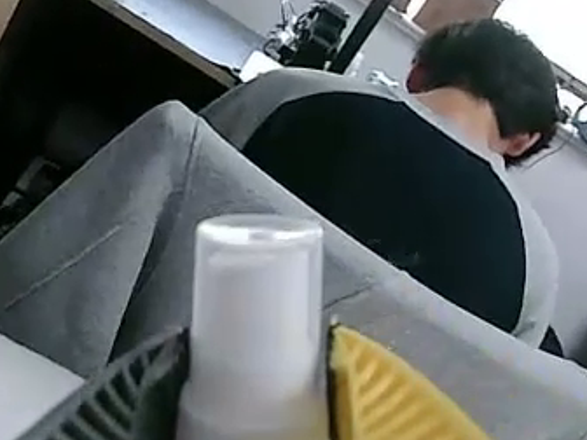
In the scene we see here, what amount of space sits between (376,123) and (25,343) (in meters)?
0.380

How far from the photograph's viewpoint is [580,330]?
2.439 meters

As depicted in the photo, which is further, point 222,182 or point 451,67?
point 451,67

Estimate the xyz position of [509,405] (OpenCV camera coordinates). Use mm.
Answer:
(159, 137, 593)

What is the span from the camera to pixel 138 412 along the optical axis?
10.6 cm

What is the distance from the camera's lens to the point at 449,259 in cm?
75.5

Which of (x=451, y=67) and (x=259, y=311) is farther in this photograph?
(x=451, y=67)

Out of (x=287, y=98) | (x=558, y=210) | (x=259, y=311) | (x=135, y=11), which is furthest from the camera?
(x=558, y=210)

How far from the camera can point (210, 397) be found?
0.119m

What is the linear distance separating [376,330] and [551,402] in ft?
0.483

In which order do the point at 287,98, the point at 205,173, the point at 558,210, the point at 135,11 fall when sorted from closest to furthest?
the point at 205,173 → the point at 287,98 → the point at 135,11 → the point at 558,210

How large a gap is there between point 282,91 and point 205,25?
2.887ft

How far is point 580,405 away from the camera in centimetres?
60.0

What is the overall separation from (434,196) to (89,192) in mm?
350

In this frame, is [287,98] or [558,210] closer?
[287,98]

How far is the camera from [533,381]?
0.590 meters

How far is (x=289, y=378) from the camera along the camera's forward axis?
11.9 cm

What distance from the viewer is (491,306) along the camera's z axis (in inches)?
29.62

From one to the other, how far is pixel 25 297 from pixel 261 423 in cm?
49.0

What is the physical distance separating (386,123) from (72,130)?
1.017 meters

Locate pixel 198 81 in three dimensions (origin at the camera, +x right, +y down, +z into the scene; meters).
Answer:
(-0.188, -0.275, 1.543)

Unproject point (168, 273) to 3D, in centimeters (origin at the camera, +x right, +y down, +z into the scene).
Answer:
(-8.8, 3.7, 55.6)

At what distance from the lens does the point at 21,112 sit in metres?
1.531
